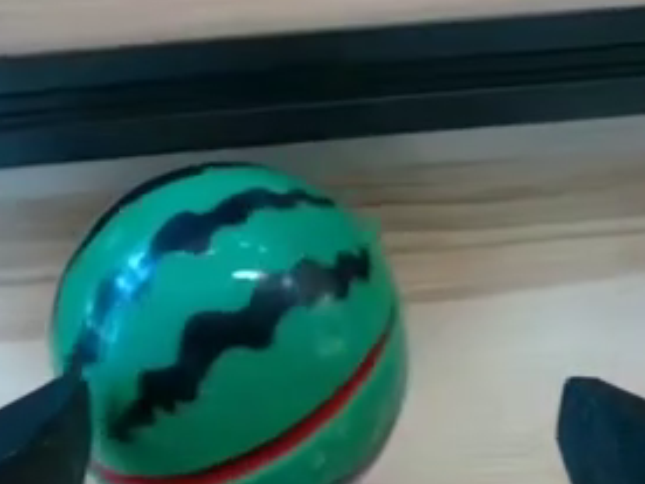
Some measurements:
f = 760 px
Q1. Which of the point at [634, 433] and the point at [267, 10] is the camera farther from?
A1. the point at [267, 10]

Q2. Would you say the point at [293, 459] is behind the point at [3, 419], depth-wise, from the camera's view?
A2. yes

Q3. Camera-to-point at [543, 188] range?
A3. approximately 0.167 m

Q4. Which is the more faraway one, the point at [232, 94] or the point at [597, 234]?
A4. the point at [597, 234]

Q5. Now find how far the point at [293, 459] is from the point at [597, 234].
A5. approximately 0.089 m

